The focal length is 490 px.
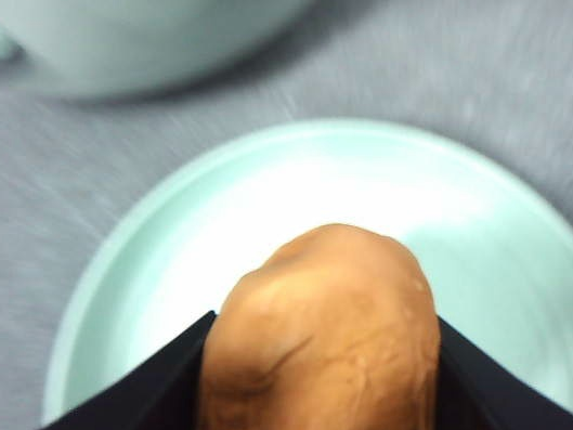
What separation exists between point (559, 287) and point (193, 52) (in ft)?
0.530

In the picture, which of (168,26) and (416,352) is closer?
(416,352)

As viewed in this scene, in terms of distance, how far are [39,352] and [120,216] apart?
0.065m

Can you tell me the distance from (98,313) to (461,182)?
14.7 cm

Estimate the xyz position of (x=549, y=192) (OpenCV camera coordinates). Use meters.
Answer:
(0.108, -0.009, 0.197)

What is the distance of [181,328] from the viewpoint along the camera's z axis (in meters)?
0.200

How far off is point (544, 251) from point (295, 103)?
0.120m

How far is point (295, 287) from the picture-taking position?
8.8 centimetres

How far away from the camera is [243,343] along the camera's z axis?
0.282 feet

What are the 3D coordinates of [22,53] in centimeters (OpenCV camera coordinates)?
(-8.9, -5.4, 16.9)

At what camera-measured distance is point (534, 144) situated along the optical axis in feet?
0.663

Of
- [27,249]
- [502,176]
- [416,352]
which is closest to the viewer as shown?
[416,352]

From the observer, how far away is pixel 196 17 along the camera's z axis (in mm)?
180

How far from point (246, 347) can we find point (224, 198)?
12.0 centimetres

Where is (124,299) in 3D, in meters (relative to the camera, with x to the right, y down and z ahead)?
(-0.063, 0.033, 0.196)

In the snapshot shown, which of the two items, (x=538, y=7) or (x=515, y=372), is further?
(x=538, y=7)

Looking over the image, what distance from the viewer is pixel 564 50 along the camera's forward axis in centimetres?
20.9

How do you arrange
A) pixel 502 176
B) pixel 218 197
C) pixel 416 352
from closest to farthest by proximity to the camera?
pixel 416 352, pixel 502 176, pixel 218 197

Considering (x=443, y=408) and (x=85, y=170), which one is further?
(x=85, y=170)

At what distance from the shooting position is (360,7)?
228mm

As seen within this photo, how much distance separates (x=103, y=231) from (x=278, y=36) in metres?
0.120

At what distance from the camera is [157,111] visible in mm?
232

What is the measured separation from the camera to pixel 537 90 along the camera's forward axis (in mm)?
207
